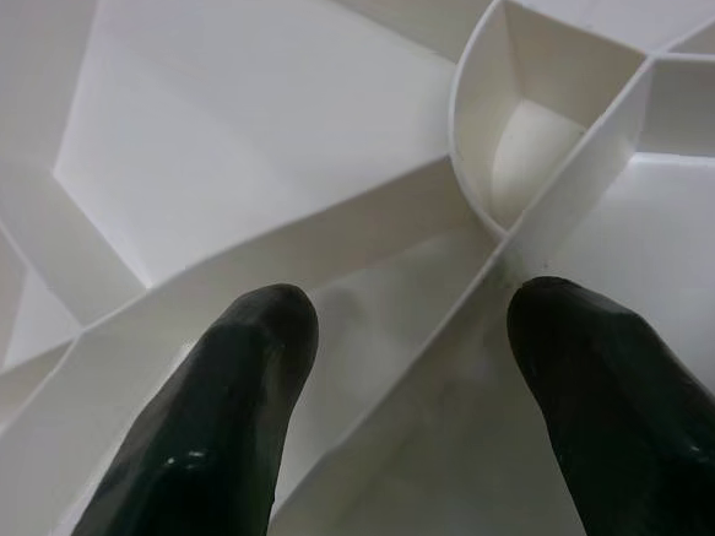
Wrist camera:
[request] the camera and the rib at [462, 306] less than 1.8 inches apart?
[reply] no
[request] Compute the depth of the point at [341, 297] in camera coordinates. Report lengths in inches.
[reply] about 5.2 inches
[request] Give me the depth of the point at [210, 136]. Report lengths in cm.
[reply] about 17.2 centimeters
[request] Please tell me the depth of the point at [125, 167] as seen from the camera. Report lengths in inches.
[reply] about 7.4 inches
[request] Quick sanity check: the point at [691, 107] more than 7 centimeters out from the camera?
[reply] yes
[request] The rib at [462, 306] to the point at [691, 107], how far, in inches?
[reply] about 2.4 inches
